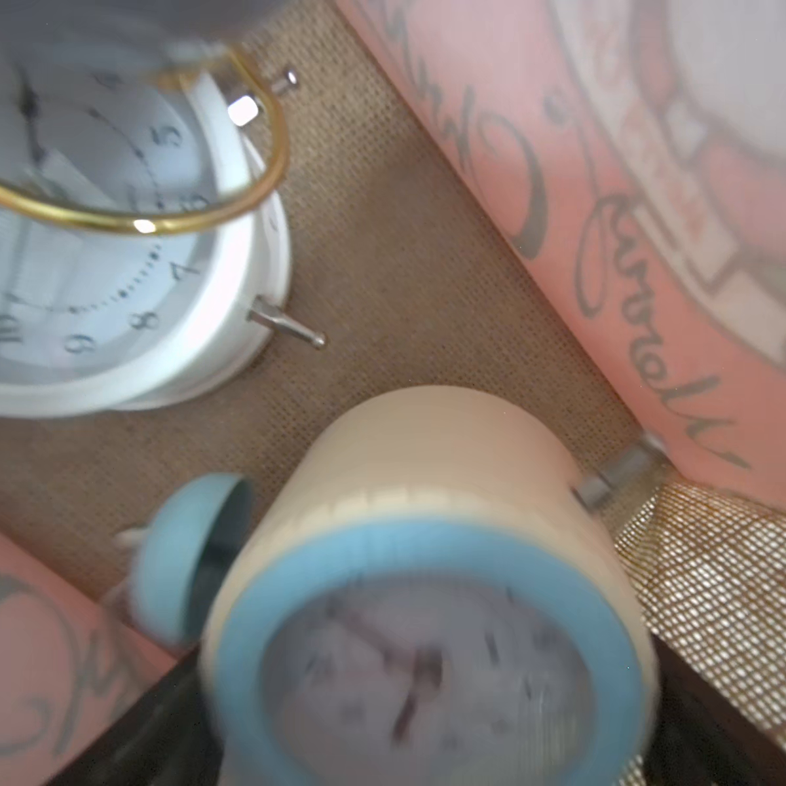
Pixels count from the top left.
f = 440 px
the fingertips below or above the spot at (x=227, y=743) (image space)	above
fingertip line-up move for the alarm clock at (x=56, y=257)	74 mm to the left and 73 mm up
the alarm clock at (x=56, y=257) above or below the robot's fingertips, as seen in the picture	above
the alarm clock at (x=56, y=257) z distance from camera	84 mm
